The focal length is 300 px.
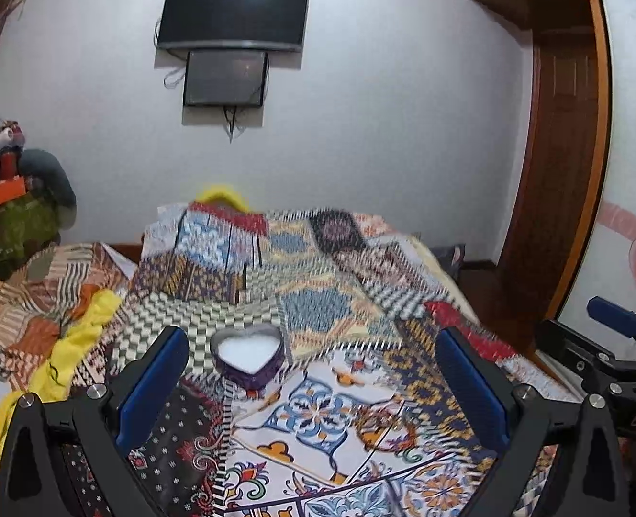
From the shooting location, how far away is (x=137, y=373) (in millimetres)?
76

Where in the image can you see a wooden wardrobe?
(564, 152)

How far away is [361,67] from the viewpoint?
4.362 ft

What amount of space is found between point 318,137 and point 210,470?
4.945 feet

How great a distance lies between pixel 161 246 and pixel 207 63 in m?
1.020

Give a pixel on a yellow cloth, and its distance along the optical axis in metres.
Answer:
[72, 344], 0.358 metres

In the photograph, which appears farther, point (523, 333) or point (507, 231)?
point (507, 231)

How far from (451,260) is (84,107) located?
89.56 inches

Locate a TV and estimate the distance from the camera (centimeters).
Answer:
(234, 14), 100.7 centimeters

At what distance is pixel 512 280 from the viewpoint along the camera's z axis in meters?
1.862

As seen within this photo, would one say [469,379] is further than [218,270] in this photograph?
No

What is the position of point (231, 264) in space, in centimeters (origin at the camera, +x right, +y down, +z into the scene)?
(-19.7, 1.6, 65.3)

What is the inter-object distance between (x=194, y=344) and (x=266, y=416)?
0.176 meters

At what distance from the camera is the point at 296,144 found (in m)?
1.448

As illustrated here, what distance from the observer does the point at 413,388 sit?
0.307 m

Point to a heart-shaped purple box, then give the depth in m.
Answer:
[247, 358], 0.363 m

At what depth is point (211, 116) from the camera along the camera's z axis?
50.28 inches

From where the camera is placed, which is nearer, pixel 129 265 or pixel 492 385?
pixel 492 385

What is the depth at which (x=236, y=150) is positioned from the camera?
139.0 centimetres

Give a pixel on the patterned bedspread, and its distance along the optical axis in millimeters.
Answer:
[335,310], 479 millimeters

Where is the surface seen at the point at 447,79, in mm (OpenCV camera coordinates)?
(812, -1096, 1451)

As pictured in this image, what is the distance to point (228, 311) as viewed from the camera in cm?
50.0
